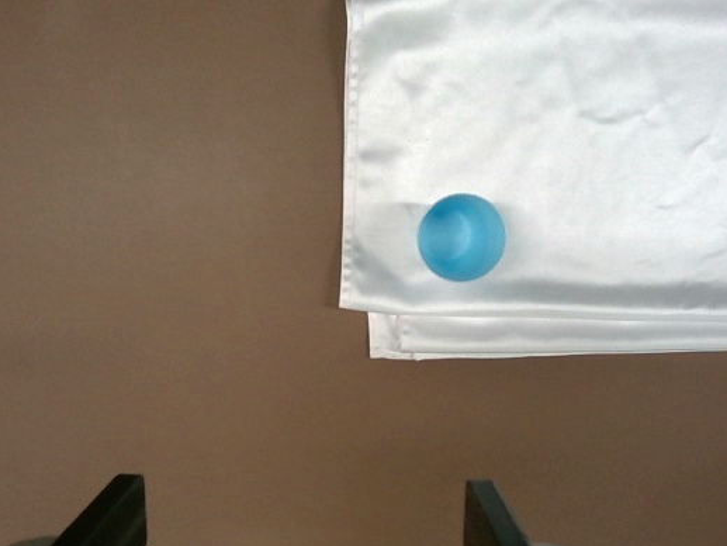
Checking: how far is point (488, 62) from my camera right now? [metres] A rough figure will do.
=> Around 0.53 metres
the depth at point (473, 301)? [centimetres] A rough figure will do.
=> Around 55 centimetres
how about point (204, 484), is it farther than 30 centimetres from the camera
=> Yes
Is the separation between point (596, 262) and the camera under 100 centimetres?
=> Yes
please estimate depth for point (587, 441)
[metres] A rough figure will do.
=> Around 0.58 metres
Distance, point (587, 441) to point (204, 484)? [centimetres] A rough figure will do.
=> Around 41 centimetres
